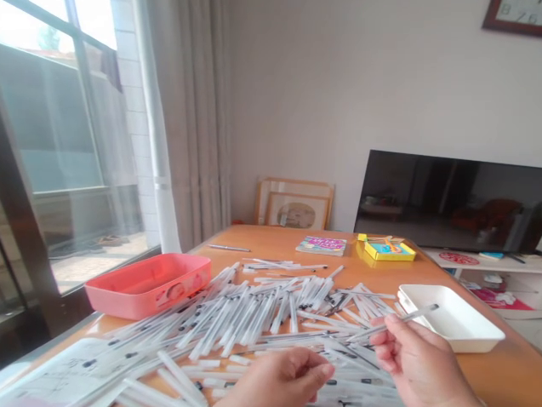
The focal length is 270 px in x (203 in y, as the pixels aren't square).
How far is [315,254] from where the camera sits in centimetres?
89.8

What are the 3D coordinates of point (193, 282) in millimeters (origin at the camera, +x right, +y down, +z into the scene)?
(-160, 221, 592)

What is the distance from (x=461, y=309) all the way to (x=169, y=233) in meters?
1.212

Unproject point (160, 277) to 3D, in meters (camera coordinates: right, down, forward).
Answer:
(-0.252, 0.232, 0.677)

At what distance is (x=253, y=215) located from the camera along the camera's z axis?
204.2 cm

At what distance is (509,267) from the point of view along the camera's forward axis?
1.439 meters

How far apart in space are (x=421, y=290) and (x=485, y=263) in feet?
4.710

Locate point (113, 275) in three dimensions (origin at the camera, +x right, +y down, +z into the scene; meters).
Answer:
(-0.307, 0.196, 0.603)

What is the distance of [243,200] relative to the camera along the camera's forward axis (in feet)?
6.425

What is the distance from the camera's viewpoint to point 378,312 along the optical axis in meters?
0.497

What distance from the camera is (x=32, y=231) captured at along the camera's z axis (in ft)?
2.903

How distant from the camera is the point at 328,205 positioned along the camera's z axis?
1.819 meters

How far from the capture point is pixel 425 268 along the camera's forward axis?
0.780 meters

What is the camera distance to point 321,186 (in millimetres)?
1783
